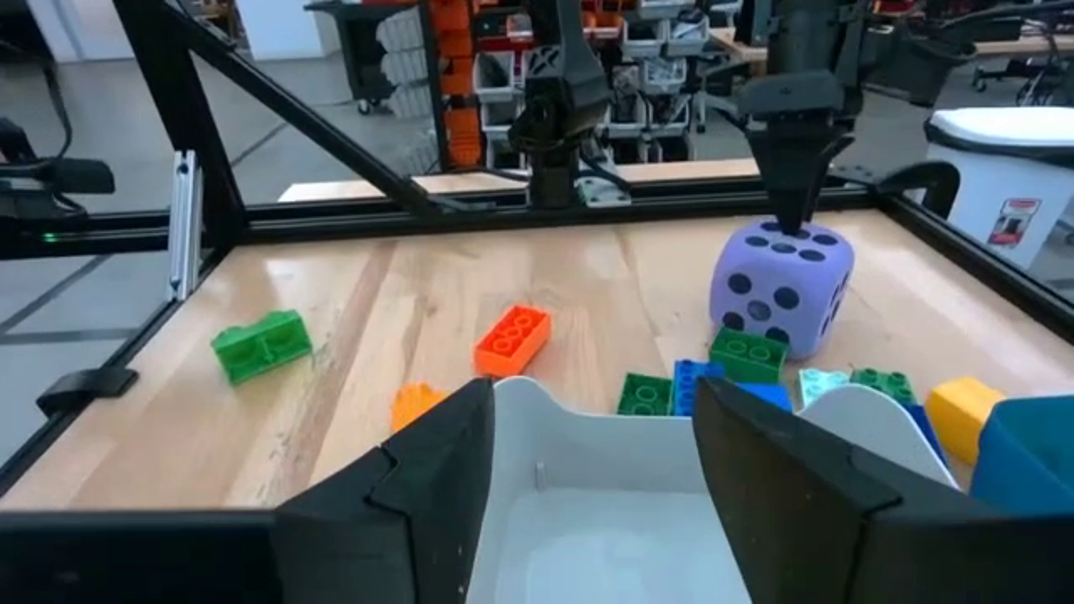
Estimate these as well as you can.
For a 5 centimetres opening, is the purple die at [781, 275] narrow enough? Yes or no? no
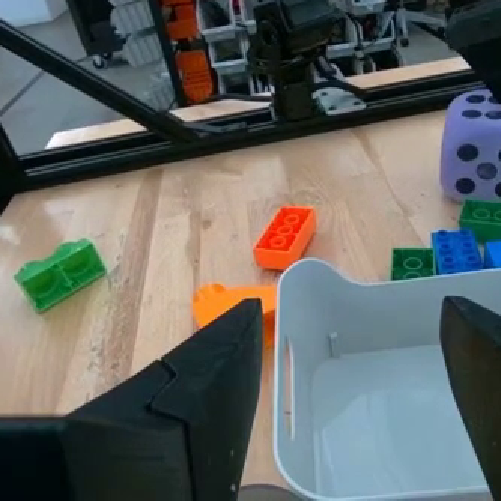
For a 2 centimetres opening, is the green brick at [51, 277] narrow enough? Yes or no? no
